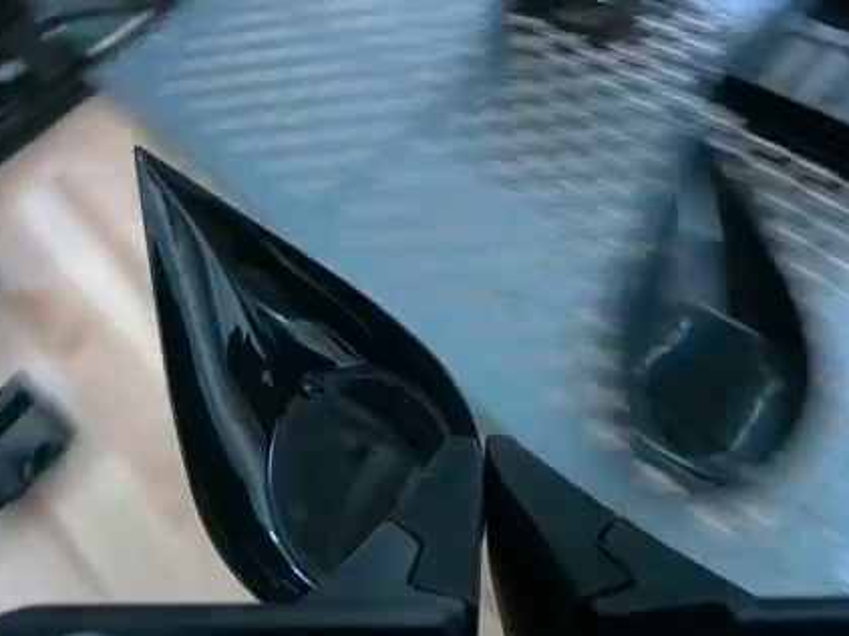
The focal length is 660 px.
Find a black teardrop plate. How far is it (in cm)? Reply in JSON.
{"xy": [715, 343], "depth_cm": 16.4}
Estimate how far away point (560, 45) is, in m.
0.225
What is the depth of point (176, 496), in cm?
34.6
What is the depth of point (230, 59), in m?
0.251
